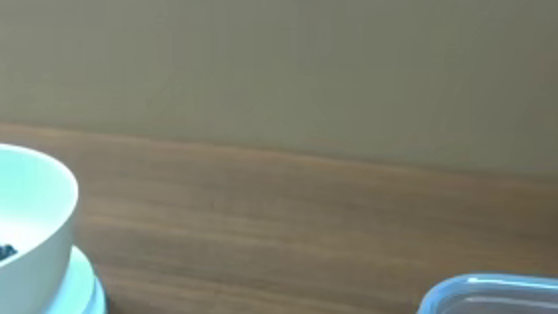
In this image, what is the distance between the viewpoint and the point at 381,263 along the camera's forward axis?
0.469 metres

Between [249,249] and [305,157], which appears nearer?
[249,249]

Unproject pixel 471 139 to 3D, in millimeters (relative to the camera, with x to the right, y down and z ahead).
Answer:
(180, -17, 610)

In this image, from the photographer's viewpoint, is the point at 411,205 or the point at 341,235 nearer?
the point at 341,235

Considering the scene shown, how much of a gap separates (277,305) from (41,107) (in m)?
0.403

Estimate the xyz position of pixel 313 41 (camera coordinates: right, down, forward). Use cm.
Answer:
(3.2, -10.7, 60.6)

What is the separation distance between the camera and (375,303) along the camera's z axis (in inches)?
16.77

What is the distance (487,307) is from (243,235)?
0.223m

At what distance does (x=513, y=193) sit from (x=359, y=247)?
177 mm

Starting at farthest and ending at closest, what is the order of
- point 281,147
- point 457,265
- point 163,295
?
point 281,147 → point 457,265 → point 163,295

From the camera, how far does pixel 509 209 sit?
551 millimetres

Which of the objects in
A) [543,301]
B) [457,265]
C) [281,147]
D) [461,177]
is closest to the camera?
[543,301]

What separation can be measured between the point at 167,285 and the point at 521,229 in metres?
0.283

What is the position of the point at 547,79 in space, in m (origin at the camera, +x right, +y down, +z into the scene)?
(0.236, -0.068, 0.573)

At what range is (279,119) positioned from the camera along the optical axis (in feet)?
2.111

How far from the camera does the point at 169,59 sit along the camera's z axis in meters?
0.644

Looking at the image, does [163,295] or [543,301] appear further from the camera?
[163,295]

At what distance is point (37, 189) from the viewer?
37.9 cm

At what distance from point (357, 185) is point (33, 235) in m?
0.297

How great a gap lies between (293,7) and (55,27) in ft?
0.809

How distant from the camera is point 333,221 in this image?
0.526 metres

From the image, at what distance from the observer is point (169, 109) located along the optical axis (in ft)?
2.180

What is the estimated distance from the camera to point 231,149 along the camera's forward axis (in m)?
0.649
